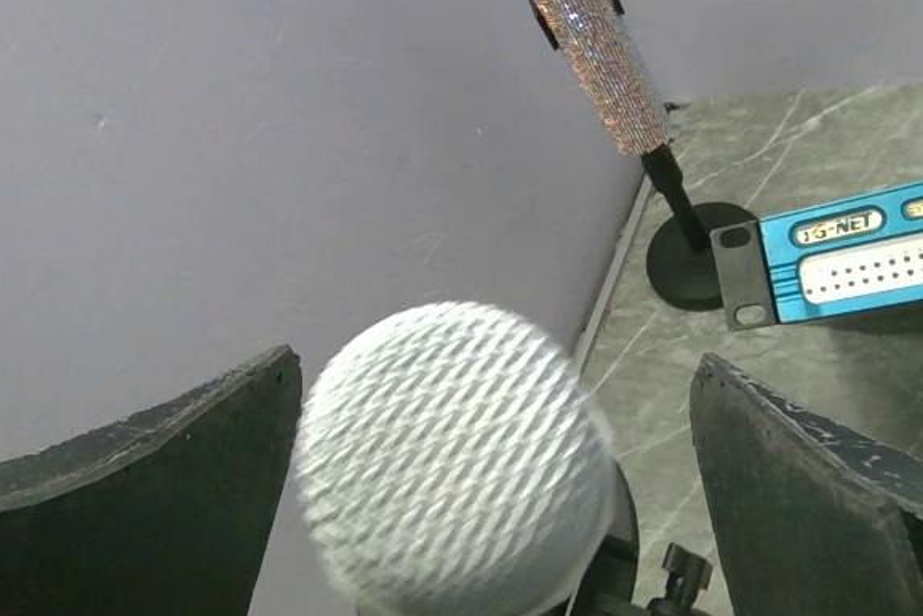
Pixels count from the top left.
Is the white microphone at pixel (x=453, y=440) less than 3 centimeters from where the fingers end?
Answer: no
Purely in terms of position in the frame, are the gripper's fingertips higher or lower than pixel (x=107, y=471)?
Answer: higher
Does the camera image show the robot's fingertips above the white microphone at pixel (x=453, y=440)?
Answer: yes
